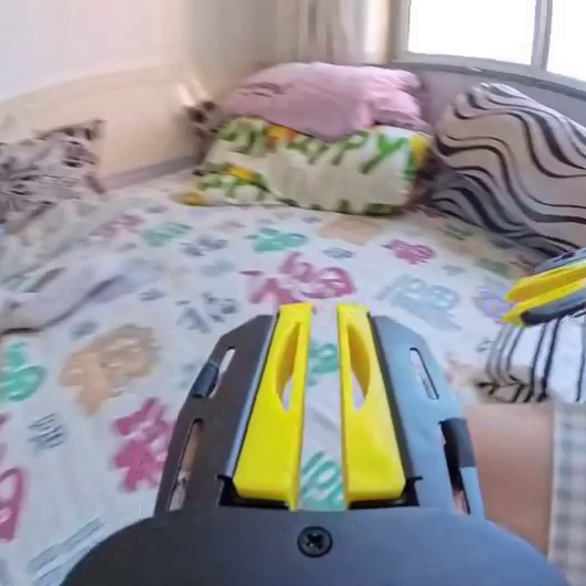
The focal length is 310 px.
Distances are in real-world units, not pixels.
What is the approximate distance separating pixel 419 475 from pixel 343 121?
44.85 inches

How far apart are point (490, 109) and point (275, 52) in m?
1.433

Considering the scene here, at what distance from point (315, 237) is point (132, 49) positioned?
1541 mm

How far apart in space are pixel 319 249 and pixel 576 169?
27.07 inches

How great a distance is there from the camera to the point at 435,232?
0.840 metres

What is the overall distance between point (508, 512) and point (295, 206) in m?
0.980

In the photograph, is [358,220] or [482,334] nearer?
[482,334]

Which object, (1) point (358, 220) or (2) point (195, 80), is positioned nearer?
(1) point (358, 220)

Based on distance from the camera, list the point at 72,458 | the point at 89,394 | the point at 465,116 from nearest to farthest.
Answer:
1. the point at 72,458
2. the point at 89,394
3. the point at 465,116

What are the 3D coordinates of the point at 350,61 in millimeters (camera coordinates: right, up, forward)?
(257, 1142, 1253)

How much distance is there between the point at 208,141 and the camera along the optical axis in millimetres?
1552

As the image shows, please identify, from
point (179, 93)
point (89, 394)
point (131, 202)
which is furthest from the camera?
point (179, 93)

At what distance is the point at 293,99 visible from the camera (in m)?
1.067

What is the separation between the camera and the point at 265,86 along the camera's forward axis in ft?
3.764

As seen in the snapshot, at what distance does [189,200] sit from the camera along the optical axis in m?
1.064

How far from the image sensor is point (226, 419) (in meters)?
0.075

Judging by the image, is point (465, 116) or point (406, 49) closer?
point (465, 116)

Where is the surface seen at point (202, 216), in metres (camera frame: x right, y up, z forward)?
(-0.294, 0.244, 0.962)

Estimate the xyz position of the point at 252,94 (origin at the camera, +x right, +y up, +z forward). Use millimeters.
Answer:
(-195, 870, 1197)

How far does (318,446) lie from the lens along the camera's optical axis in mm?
334

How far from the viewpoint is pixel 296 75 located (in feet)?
3.564

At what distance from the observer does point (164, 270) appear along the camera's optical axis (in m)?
0.700

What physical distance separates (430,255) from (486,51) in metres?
1.218
